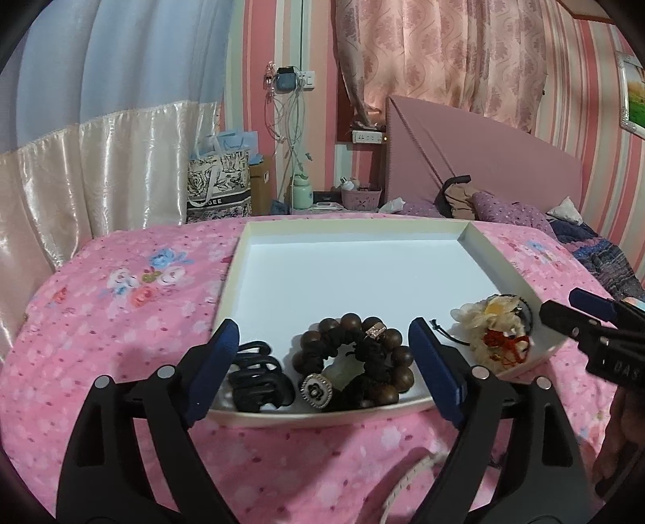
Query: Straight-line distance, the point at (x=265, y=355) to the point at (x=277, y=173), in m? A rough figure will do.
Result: 1.14 metres
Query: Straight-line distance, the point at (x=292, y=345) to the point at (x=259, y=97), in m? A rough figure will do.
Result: 1.14 metres
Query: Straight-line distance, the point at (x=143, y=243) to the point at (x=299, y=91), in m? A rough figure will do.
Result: 0.99 metres
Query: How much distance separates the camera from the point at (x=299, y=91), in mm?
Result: 955 millimetres
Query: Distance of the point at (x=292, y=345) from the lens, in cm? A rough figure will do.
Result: 20 centimetres
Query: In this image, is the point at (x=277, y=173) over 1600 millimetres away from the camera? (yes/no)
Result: no
